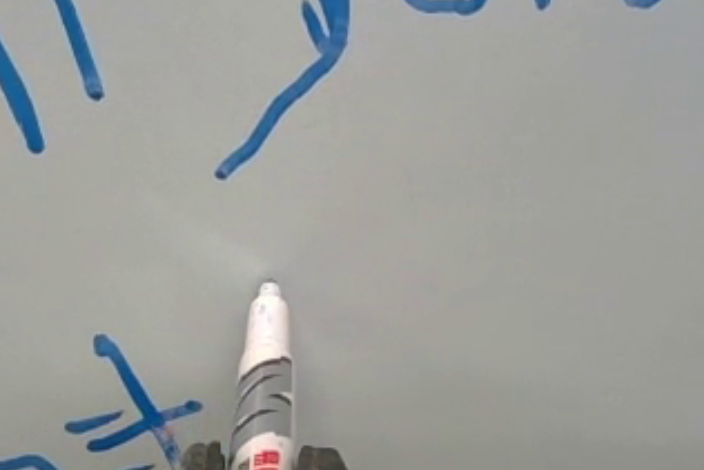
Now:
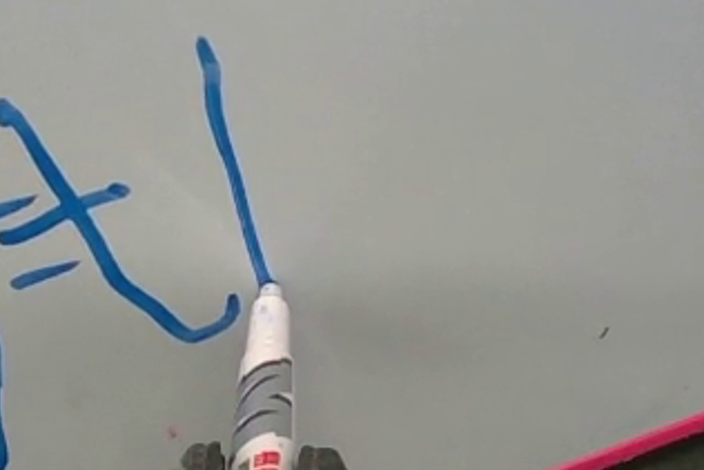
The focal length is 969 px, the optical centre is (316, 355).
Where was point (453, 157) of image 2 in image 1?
[478, 375]
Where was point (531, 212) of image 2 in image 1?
[545, 419]
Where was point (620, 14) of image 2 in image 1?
[620, 259]
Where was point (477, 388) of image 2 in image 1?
out of view
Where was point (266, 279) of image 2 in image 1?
out of view
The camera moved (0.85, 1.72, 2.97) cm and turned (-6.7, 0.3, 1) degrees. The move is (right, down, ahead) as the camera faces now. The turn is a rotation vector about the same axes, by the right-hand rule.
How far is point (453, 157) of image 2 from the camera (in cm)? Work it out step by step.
Match in image 1: (478, 375)
Lens distortion: small
Corrected for the turn = (478, 375) rotated by (6.7, -0.3, -1) degrees = (473, 259)
Shift in y = 259 − 157 = 102 px
Pixels from centre = 259 − 355 = -96 px
Depth = (focal length × move down − pixels from centre × move ahead) / shift = (969 × 1.72 − (-96) × 2.97) / 102 = (1666.68 − (-285.12)) / 102 = 1951.8 / 102 = 19.1 cm
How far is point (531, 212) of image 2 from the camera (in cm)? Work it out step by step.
Match in image 1: (545, 419)
Lens distortion: small
Corrected for the turn = (545, 419) rotated by (6.7, -0.3, -1) degrees = (540, 302)
Shift in y = 302 − 212 = 90 px
Pixels from centre = 302 − 355 = -53 px
Depth = (focal length × move down − pixels from centre × move ahead) / shift = (969 × 1.72 − (-53) × 2.97) / 90 = (1666.68 − (-157.41)) / 90 = 1824.09 / 90 = 20.3 cm
